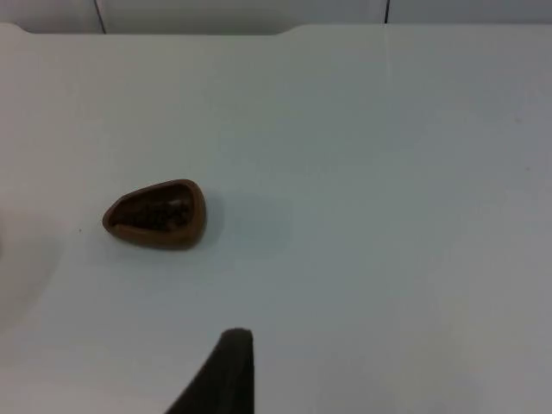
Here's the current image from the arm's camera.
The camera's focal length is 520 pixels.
Of the two, pixel [530, 387] and pixel [517, 96], which is closest to the camera? Answer in JSON. -> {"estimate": "pixel [530, 387]"}
Of the two, pixel [275, 222] and pixel [184, 28], which is closest to the camera? Answer in JSON. -> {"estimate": "pixel [275, 222]"}
If I'm looking through this camera, how far away is pixel [106, 261], in cm? Answer in JSON. -> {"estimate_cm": 48.0}
What's the range from the camera to pixel [115, 336], in cm? Answer in JSON. -> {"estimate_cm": 43.2}
Let me know the depth of pixel [91, 335]. Answer in cm. Answer in JSON. -> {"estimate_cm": 43.3}
Kindly provide the distance between pixel [530, 387] and pixel [184, 28]. Answer in cm. Answer in JSON. -> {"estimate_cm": 61.9}
Distance of pixel [275, 222] relative to pixel [106, 261], in cm? Answer in JSON. -> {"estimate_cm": 15.9}
